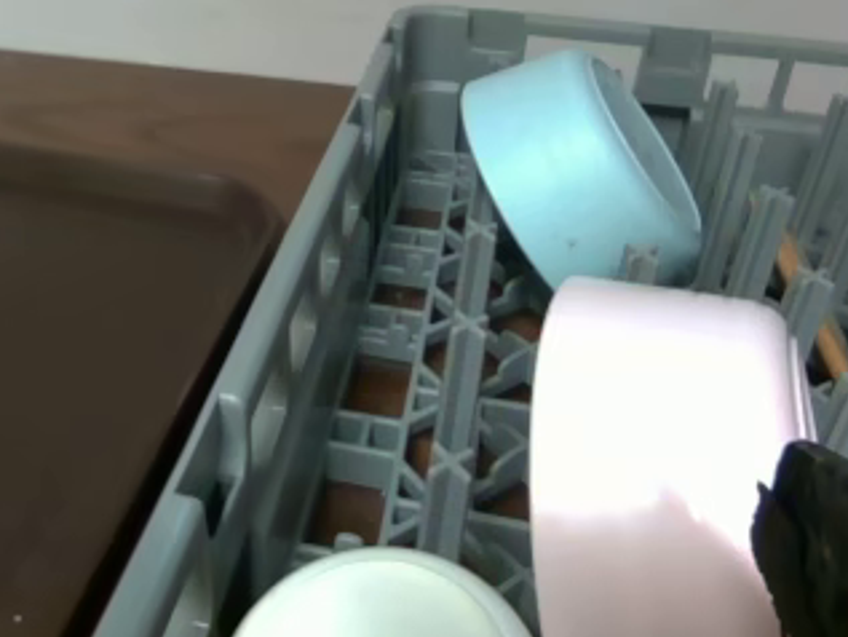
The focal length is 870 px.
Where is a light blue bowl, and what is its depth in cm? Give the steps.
Position in the image: (573, 156)
Endpoints: (524, 62), (622, 258)
Span in the image = √((622 - 524)² + (258 - 62)²) = 219 px
Physical span ≈ 8.7 cm
Distance = focal length · physical span / span in the image = 870 · 8.7 / 219 = 34.6 cm
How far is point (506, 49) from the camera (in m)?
0.476
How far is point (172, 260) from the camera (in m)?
0.432
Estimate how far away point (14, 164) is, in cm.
50.4
